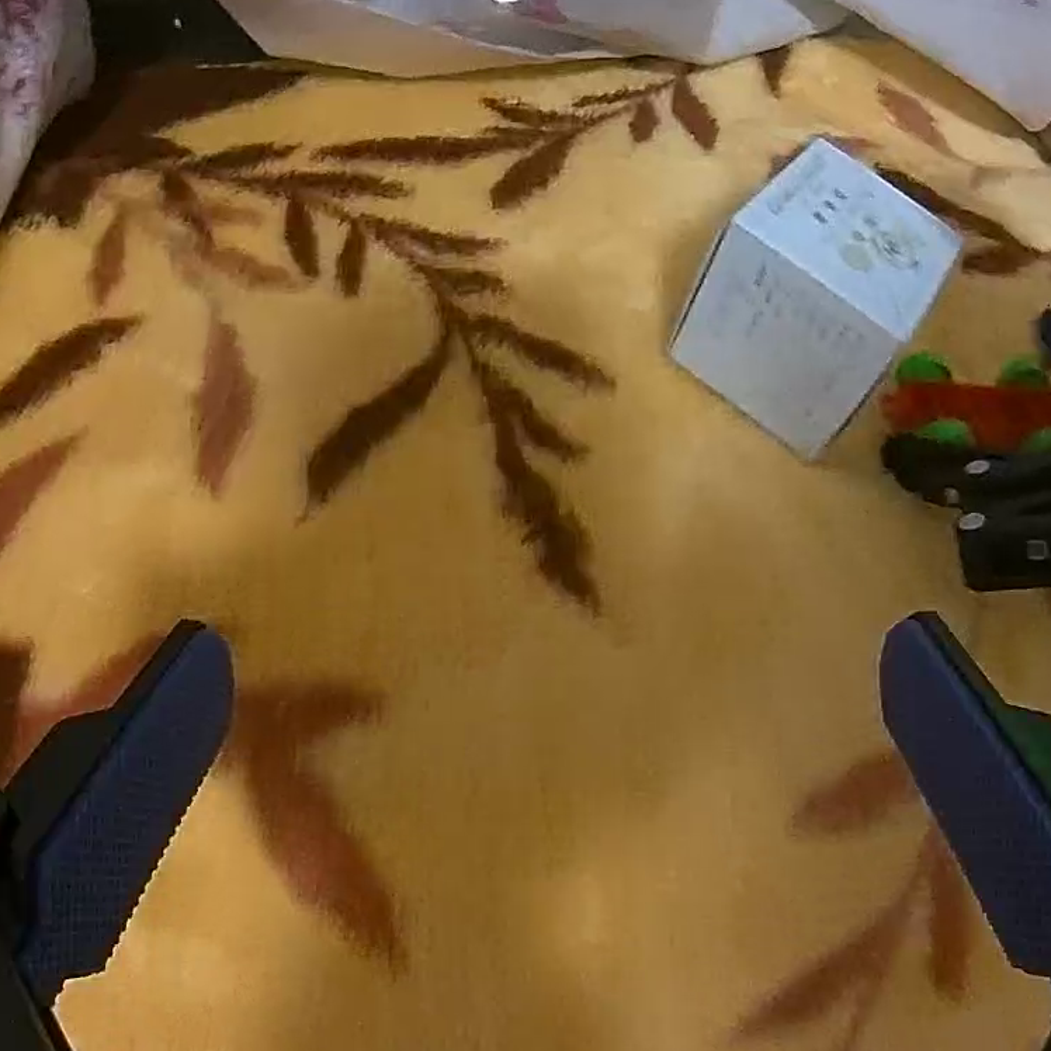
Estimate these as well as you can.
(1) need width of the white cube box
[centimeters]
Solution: 5.7 cm
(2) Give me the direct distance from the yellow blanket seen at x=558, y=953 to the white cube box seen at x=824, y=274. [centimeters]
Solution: 17.7 cm
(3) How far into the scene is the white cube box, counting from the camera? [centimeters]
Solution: 22.0 cm
